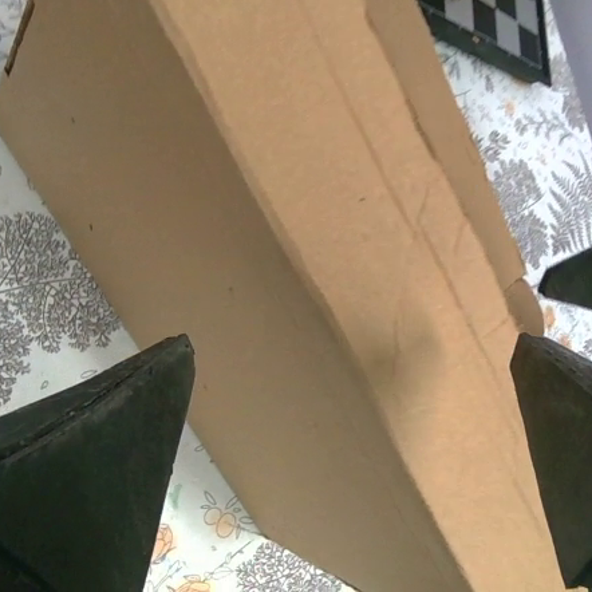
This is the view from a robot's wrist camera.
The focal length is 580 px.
Left or right: where is the box near column 228, row 119 relative to the jaws?
Left
Tell me whether the jaws would still fall short of the box near column 228, row 119 once pushed 0.6 in along their axis. True or false?
True
